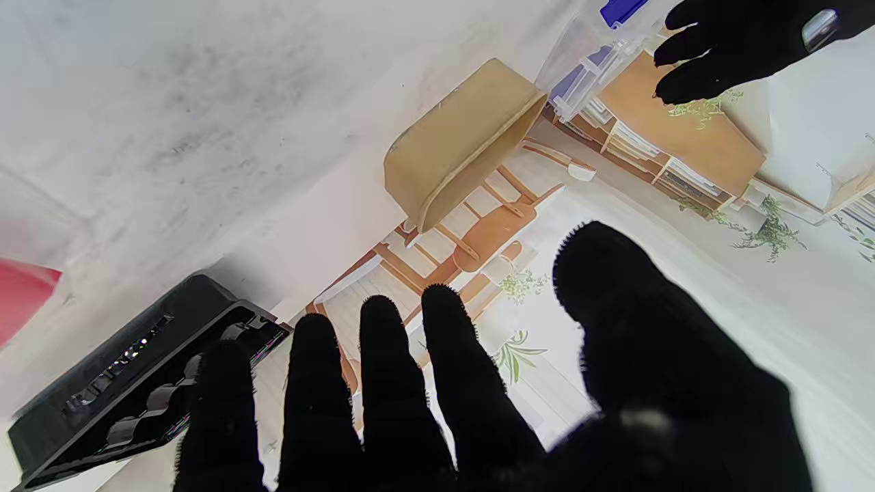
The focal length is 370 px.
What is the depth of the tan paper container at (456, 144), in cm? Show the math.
True size ≈ 15.7 cm
Opposite edges: (395, 200), (528, 80)
Size in pixels = √((528 - 395)² + (200 - 80)²) = 179 px
Distance from the camera = focal length · true size / size in pixels = 370 · 15.7 / 179 = 32.5 cm
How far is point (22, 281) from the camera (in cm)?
12.0
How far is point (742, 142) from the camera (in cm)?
76.0
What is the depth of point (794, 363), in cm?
54.9
